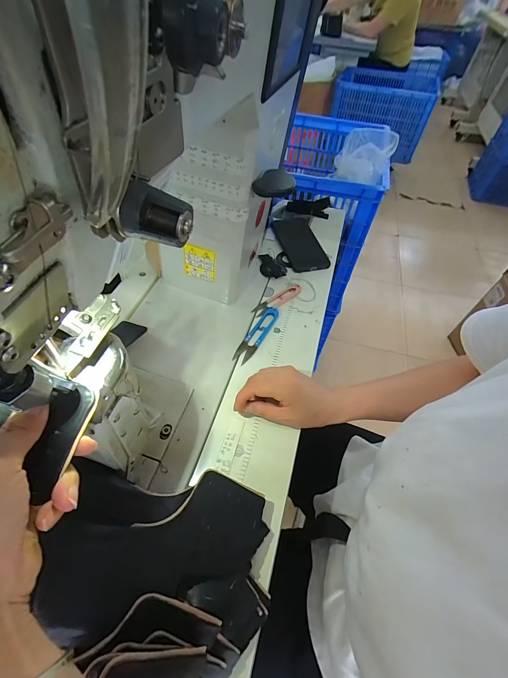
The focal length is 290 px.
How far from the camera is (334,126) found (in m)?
0.953

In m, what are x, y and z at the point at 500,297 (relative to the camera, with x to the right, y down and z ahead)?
(0.938, -0.158, 1.121)

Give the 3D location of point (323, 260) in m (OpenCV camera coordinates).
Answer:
(0.136, -0.154, 0.580)

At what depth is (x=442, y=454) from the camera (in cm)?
23.9

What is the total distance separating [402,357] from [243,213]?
1252 millimetres

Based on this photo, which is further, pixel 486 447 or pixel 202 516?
pixel 202 516

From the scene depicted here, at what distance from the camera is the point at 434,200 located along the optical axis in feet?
7.029

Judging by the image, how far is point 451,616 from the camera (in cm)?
16.5

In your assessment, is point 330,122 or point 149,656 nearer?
point 149,656

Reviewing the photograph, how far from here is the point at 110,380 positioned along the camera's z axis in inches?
8.42

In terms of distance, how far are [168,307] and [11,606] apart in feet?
1.257

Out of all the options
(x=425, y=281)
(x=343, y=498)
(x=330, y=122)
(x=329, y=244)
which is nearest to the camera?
(x=343, y=498)

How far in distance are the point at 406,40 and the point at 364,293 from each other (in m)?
1.793

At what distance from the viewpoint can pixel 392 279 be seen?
1750 millimetres

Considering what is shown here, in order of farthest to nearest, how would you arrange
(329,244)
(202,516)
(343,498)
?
(329,244) → (343,498) → (202,516)

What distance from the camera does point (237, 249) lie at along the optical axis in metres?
0.407

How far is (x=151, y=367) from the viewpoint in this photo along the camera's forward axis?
0.410 metres

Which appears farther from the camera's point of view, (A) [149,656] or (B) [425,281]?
(B) [425,281]

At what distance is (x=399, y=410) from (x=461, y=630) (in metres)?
0.231

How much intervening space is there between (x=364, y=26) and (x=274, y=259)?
7.661ft

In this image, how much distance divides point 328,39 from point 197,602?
8.785 feet

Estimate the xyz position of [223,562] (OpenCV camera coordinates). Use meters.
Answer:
(-0.028, 0.208, 0.275)

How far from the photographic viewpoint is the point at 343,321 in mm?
1467
